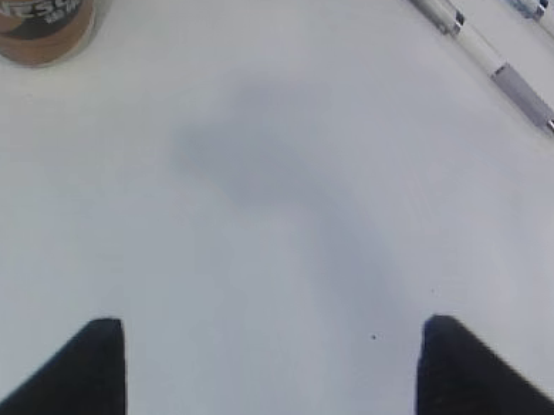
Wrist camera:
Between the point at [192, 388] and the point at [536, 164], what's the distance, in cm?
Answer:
Estimated: 22.2 cm.
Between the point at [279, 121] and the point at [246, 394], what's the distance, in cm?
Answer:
Estimated: 13.9 cm.
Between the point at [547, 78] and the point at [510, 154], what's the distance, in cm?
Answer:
Estimated: 5.4 cm.
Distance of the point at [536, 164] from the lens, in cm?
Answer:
Looks like 39.1 cm.
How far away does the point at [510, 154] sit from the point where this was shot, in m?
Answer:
Roughly 0.390 m from the viewpoint.
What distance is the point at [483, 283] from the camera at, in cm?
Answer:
Somewhere near 36.9 cm.
